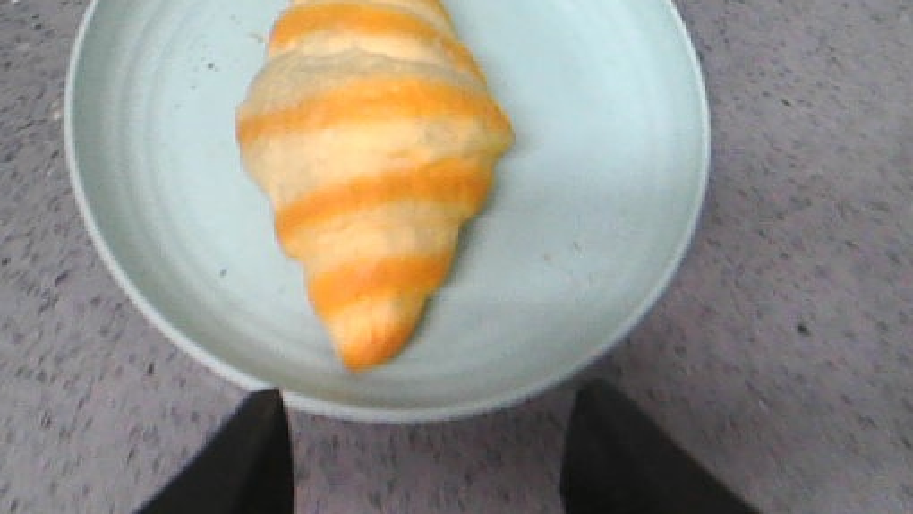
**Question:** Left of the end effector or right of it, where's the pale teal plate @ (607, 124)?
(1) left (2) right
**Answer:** 2

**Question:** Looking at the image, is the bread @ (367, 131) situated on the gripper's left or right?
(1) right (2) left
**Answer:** 2

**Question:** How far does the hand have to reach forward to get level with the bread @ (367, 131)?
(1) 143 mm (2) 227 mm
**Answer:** 1

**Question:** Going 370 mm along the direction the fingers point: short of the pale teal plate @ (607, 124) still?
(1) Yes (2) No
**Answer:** 2

